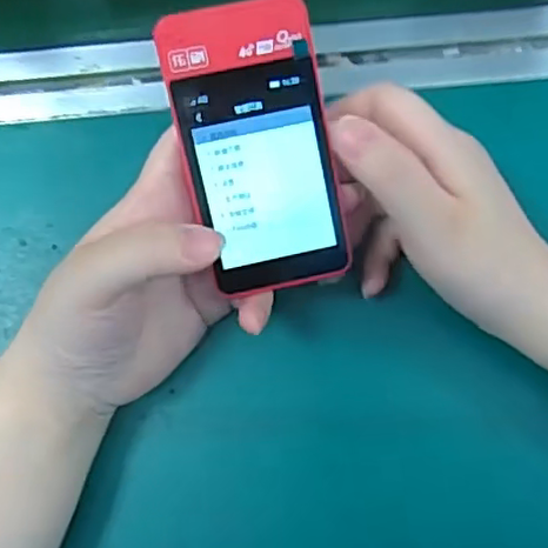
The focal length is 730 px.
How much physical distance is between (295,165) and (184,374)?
122 millimetres

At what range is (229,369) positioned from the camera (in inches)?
14.21

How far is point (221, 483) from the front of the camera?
0.361 metres

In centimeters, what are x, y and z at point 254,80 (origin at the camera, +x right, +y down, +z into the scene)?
(-0.8, -7.9, 29.1)

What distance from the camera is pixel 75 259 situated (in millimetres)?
282

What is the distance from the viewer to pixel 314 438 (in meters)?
0.359

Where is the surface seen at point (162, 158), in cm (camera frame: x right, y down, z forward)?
(-4.7, -4.9, 30.5)

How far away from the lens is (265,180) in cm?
30.4

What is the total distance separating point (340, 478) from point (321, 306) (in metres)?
0.083

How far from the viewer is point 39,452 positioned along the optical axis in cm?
31.2

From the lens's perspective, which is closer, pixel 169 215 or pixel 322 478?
pixel 169 215

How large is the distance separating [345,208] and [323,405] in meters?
0.099

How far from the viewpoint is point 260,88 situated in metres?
0.293

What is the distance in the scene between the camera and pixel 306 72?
0.291 meters

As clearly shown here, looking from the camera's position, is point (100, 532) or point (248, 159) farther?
point (100, 532)

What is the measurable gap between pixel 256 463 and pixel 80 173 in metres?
0.174

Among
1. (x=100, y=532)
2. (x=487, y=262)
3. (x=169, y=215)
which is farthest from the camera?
(x=100, y=532)

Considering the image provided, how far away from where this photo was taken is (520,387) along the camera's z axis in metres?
0.343

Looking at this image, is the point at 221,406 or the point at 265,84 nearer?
the point at 265,84

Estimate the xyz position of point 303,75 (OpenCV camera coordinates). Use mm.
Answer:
(12, -81, 291)

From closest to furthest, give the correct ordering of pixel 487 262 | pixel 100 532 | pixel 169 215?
pixel 487 262
pixel 169 215
pixel 100 532

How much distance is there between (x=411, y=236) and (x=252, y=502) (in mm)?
160

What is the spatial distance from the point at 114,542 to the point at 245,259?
15.2 cm
